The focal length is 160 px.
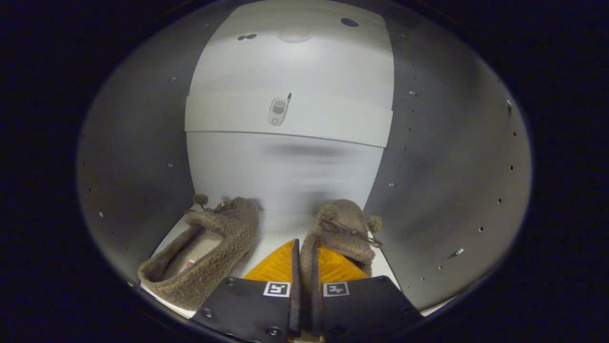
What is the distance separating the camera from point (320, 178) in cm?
26.1

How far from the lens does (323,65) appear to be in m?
0.177

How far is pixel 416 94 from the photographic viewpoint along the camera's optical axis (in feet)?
0.477

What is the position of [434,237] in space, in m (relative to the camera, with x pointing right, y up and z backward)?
(0.130, -0.071, -0.111)

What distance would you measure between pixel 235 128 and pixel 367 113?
0.678ft

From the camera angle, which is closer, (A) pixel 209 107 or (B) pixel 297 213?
(A) pixel 209 107

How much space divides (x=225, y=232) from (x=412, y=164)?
9.47 inches

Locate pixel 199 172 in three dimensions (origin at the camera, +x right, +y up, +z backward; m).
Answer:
(-0.203, 0.012, -0.236)

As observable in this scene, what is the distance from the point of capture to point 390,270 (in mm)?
164

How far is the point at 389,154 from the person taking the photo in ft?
0.745

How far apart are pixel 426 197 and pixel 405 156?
0.077 metres

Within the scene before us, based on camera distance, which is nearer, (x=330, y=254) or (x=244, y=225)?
(x=330, y=254)

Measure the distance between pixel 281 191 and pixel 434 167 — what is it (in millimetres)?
234

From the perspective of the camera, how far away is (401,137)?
0.194m

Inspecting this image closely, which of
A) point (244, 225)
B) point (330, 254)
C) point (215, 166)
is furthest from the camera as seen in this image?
point (215, 166)

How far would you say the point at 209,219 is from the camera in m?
0.133

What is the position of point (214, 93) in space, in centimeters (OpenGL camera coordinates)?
(-15.0, 15.3, -17.8)

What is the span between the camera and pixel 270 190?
26.6 centimetres

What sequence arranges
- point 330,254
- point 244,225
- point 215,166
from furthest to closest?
point 215,166, point 244,225, point 330,254

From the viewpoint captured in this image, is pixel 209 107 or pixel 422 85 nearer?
pixel 422 85

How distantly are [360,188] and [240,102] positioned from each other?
265 millimetres

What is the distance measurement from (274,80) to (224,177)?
203 millimetres

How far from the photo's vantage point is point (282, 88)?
19.1cm
